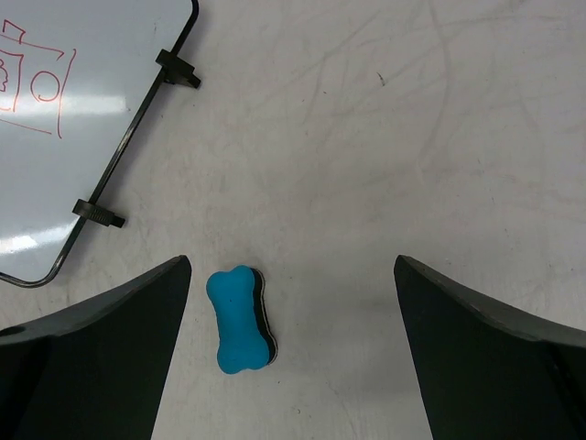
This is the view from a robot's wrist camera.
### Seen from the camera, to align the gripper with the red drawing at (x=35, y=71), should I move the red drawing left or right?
right

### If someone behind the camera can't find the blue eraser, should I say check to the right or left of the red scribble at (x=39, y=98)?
right

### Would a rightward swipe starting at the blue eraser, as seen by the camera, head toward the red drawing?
no

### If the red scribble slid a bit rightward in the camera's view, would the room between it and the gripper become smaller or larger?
smaller

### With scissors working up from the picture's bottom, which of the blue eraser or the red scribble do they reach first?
the blue eraser

